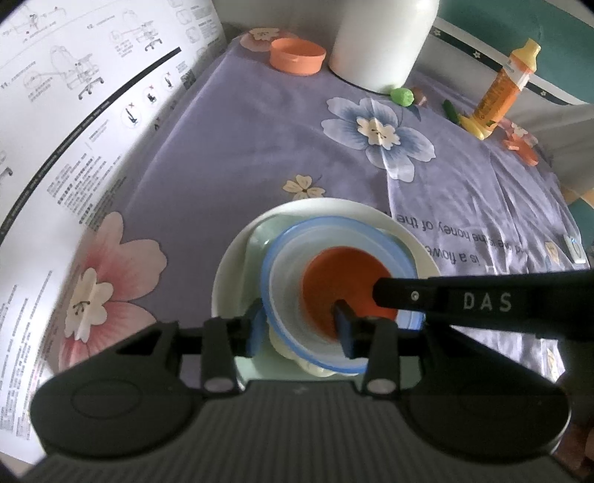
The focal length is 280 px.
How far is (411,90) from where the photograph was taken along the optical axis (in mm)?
414

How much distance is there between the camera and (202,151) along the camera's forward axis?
0.269 meters

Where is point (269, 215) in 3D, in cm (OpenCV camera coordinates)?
(-2.4, -1.8, 21.9)

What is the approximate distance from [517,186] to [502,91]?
17.9 centimetres

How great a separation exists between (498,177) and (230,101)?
1.436ft

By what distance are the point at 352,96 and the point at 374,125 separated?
73mm

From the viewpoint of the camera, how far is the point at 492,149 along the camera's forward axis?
1.364 feet

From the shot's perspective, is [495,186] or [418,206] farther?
[495,186]

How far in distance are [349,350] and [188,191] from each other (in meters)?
0.208

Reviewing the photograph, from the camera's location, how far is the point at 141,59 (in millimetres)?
271

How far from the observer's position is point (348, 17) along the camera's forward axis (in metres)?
0.337

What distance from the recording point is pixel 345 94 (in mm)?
382

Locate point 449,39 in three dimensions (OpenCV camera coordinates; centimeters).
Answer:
(30.2, -39.7, 38.3)

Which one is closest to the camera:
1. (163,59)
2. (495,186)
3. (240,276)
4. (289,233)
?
(289,233)

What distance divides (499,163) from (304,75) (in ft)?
1.257

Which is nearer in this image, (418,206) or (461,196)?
(418,206)

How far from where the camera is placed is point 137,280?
19.2 cm

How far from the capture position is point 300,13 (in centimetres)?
43.6

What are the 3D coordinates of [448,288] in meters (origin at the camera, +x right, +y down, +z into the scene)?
(0.052, 0.018, 0.085)

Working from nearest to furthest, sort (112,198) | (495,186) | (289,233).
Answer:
(289,233) < (112,198) < (495,186)

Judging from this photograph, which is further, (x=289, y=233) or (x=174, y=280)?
(x=174, y=280)

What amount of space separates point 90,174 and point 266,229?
20.0 centimetres

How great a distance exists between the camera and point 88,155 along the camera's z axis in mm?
217
